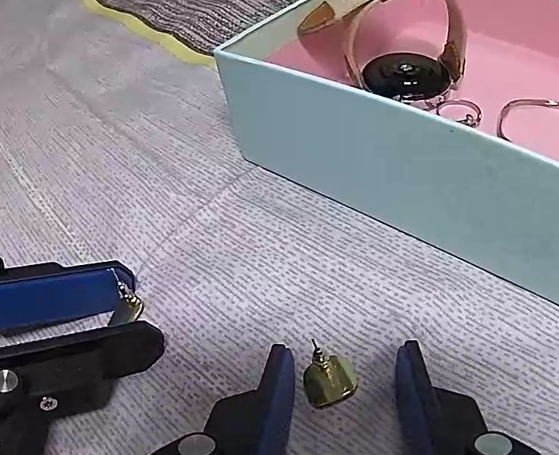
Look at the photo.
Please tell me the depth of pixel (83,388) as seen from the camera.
0.124 meters
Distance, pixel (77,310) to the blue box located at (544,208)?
0.140 meters
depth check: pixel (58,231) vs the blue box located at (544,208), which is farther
pixel (58,231)
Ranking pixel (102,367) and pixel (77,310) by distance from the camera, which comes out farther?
pixel (77,310)
